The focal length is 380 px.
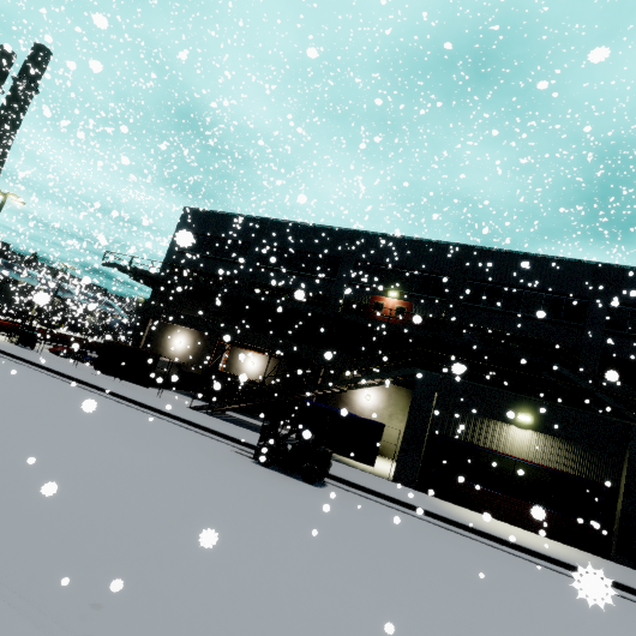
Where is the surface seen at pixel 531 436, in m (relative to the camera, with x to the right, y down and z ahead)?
(8.63, 4.78, 15.44)

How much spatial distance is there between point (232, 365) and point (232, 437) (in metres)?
14.2

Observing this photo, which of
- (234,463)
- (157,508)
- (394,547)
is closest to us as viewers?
(157,508)

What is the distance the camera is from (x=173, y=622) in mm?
4584

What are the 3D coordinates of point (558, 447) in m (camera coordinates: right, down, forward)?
(9.51, 5.09, 15.07)

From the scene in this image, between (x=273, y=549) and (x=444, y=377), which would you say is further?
(x=444, y=377)

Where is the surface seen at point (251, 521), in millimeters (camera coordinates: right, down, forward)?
(-1425, 4374, 8273)

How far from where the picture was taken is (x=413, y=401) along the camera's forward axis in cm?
1694

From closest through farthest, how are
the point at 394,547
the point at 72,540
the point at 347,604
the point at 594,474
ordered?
the point at 72,540
the point at 347,604
the point at 394,547
the point at 594,474

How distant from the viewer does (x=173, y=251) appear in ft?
111

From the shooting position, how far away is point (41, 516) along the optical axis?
6.07 metres

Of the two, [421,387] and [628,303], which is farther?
[628,303]

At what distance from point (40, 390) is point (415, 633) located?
50.9ft

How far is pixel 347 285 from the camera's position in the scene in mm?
28073

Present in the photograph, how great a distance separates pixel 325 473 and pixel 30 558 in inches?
363

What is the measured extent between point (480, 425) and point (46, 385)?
18.4 metres

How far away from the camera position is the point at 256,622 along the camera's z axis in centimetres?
502

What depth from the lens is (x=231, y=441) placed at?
15.6 meters

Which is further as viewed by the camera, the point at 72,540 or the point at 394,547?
the point at 394,547

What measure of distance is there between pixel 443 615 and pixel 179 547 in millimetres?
4665

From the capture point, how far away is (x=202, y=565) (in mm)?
5984

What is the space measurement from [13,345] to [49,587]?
85.5 ft

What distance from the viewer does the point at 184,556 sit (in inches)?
240
